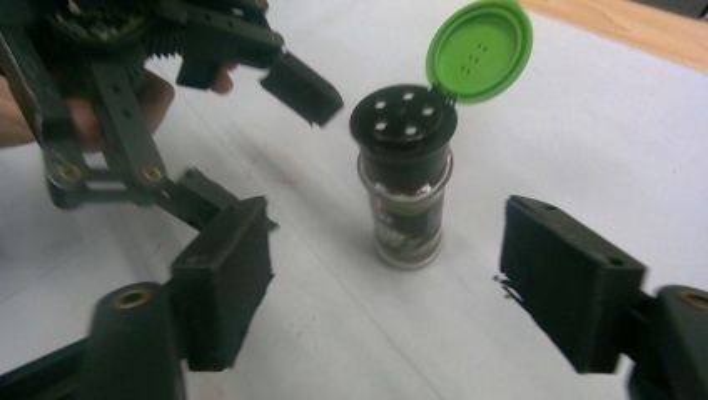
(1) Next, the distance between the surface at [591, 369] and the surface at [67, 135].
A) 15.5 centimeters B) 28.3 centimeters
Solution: A)
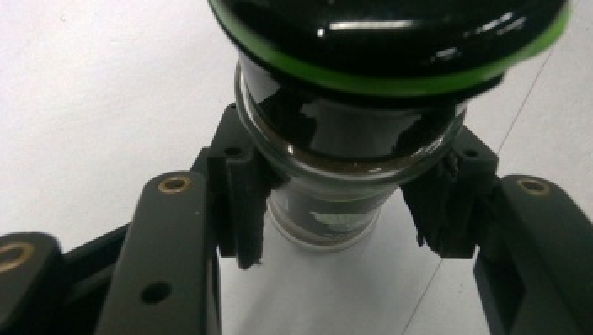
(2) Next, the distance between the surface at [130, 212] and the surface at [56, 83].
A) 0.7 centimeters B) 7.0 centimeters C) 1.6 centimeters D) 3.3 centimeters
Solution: B)
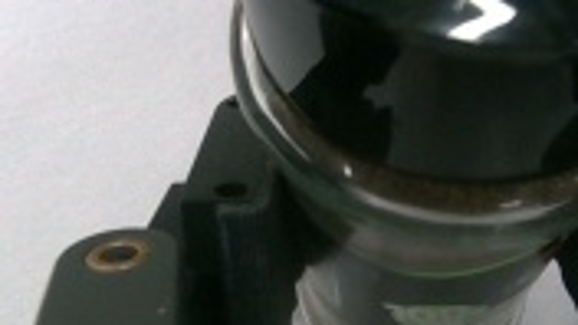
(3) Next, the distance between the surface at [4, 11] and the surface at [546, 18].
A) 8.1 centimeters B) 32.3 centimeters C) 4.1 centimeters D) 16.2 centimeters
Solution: D)
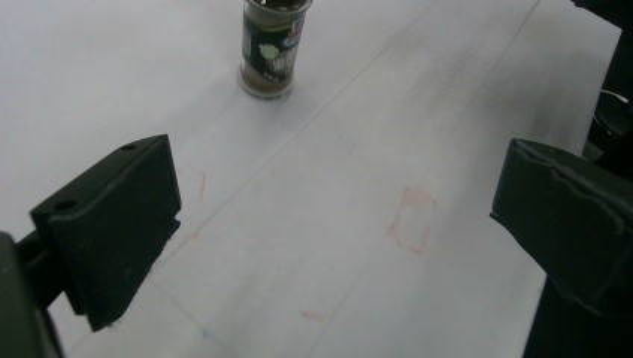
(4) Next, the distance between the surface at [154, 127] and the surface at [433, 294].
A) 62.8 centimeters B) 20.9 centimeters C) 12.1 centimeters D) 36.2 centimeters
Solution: B)
